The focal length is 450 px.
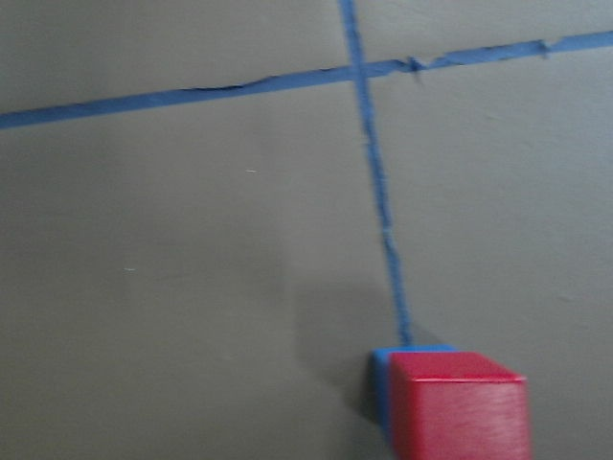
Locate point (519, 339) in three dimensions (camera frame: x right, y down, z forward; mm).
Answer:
(139, 70, 290)

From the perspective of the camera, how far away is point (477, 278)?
0.292 meters

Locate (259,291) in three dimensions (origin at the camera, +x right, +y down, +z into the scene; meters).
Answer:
(-0.031, 0.038, 0.290)

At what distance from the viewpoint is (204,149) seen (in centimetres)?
29.4

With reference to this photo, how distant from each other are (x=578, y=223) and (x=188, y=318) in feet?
0.866

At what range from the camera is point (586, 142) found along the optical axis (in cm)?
29.8

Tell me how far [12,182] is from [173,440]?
197 mm

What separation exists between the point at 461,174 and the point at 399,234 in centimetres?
5.7

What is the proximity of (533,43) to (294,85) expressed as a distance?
0.541ft

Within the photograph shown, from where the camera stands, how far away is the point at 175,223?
0.954 feet

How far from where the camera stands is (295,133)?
0.295m

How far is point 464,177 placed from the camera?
0.969ft

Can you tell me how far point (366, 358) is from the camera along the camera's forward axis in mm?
288

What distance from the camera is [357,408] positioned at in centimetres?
28.6

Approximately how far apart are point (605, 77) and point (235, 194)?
0.263 m

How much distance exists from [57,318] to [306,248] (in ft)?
0.544

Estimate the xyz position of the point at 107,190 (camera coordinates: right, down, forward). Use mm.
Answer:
(-130, -28, 291)

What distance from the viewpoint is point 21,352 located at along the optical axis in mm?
285
